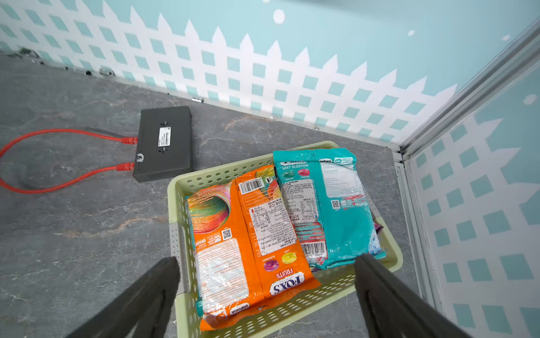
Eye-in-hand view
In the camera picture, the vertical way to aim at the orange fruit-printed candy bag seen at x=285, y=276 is down.
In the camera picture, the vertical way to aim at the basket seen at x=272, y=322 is down.
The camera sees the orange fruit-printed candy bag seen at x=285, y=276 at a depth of 23cm.
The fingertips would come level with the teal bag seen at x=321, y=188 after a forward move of 18cm.
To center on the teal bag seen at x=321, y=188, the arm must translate right.
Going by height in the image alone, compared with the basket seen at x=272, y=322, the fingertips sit higher.
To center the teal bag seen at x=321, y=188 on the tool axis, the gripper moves 8cm right and 7cm down.
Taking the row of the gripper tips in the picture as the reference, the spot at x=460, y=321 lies below it.
